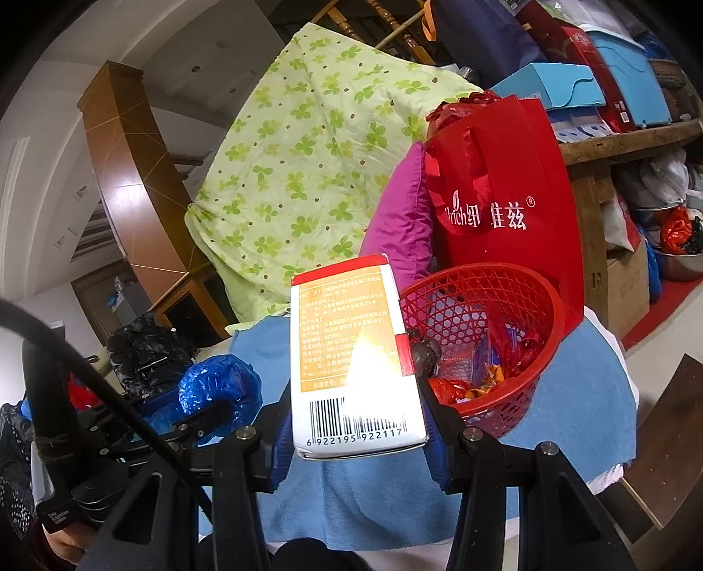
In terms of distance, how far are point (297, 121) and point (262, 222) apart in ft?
1.74

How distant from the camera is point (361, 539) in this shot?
0.23 m

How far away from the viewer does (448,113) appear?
1.308 feet

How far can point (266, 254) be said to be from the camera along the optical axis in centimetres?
122.2

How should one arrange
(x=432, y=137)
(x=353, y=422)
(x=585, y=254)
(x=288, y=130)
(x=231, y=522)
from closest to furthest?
(x=231, y=522)
(x=353, y=422)
(x=432, y=137)
(x=585, y=254)
(x=288, y=130)

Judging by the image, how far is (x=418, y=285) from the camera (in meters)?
0.38

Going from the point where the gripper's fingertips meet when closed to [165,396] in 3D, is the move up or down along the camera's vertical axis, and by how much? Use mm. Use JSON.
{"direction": "down", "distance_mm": 37}

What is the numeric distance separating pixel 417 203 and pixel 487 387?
351mm

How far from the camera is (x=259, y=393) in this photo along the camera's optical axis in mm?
206

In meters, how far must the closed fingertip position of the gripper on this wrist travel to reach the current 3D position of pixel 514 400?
0.17

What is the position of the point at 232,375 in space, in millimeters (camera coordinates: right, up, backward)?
(-95, -51, -188)

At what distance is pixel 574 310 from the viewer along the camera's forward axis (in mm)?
305

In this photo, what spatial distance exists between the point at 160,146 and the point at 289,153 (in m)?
0.98

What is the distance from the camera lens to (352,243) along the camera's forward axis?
3.697 ft

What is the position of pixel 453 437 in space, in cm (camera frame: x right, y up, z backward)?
(3.1, -4.1, -7.6)

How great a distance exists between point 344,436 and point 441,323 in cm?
33.6

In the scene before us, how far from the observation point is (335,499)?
0.931ft

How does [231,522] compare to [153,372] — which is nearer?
[231,522]

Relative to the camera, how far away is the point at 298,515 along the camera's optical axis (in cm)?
27.7

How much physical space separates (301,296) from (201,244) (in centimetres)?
142.9

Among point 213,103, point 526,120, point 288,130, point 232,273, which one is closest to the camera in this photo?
point 526,120

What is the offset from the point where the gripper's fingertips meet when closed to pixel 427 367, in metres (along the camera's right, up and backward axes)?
(0.073, -0.024, -0.143)

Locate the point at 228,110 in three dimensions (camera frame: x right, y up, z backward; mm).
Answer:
(-1755, 2743, -2638)

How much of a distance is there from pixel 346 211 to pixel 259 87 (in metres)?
0.87

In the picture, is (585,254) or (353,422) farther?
(585,254)

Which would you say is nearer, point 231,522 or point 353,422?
point 231,522

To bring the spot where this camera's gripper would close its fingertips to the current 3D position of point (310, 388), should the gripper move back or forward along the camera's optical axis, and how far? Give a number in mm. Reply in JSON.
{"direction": "back", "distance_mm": 34}
